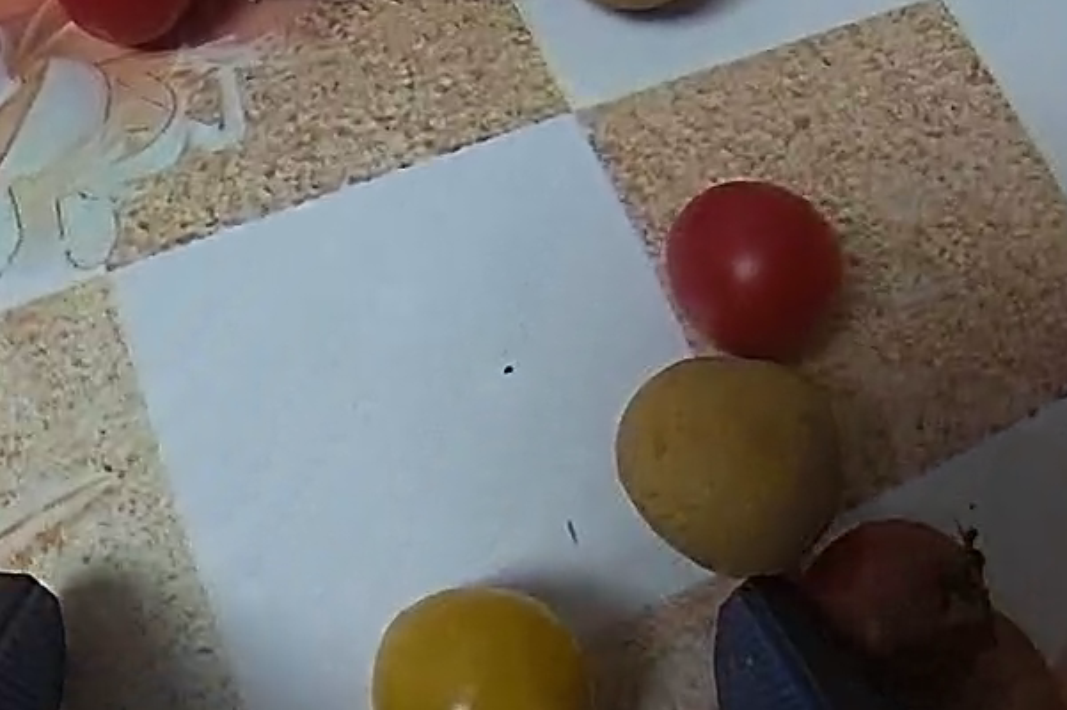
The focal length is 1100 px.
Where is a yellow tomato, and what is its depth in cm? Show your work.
Position in the image: (480, 670)
Endpoints: (373, 694), (590, 694)
Size in pixels = 590 - 373 = 217 px
True size ~ 2.2 cm
Distance = focal length * true size / size in pixels = 1100 * 2.2 / 217 = 11.2 cm
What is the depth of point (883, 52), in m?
0.150
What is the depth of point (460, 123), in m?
0.147
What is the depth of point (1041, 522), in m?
0.123
